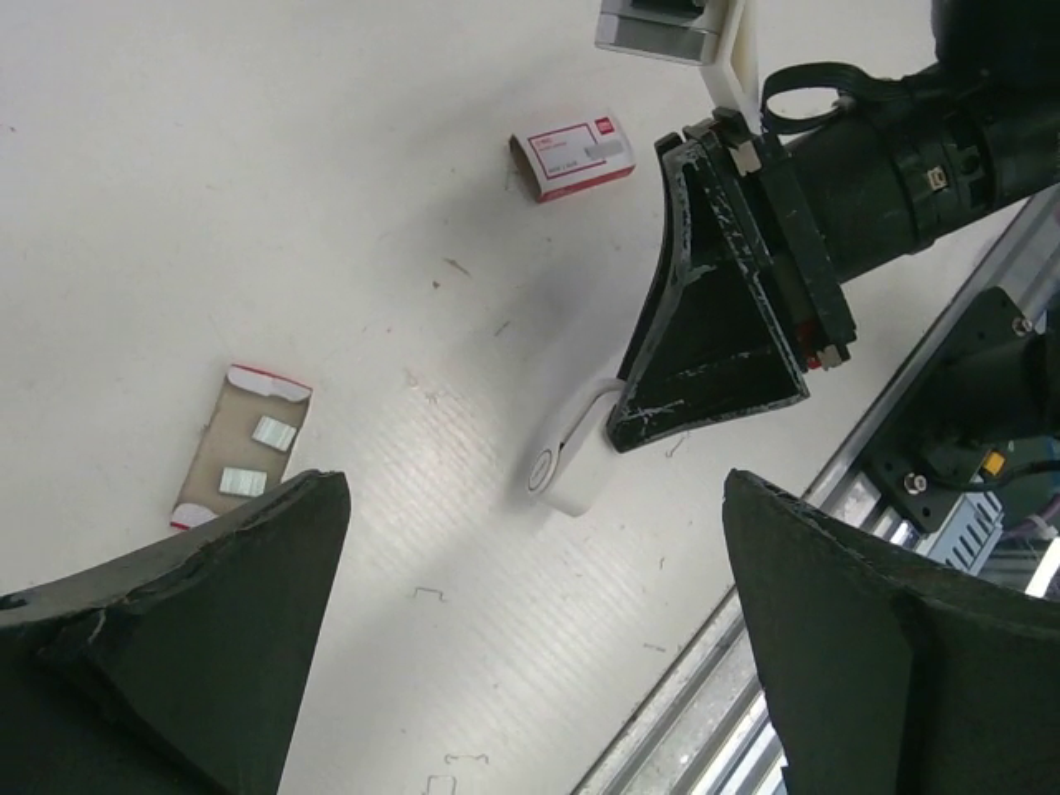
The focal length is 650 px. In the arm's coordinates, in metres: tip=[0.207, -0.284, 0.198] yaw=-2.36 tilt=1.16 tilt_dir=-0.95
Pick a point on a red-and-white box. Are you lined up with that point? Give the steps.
Red-and-white box: pixel (572, 156)
Where the gripper would land if it went straight down: (409, 527)
Error right in the picture ≈ 0.076 m
Error up in the picture ≈ 0.209 m
Picture right, in the arm's axes = (cos(yaw), sin(yaw)) = (cos(-2.36), sin(-2.36)) = (-0.710, -0.704)
Picture up, in the arm's axes = (-sin(yaw), cos(yaw)) = (0.704, -0.710)
Move = error right * picture right + error up * picture up = 0.076 * (-0.710, -0.704) + 0.209 * (0.704, -0.710) = (0.093, -0.202) m
New position = tip + move = (0.207, -0.284) + (0.093, -0.202) = (0.300, -0.486) m
Distance to move = sqrt(0.093^2 + (-0.202)^2) = 0.222 m
Lined up (within 0.02 m)? 0.222 >= 0.02, so no
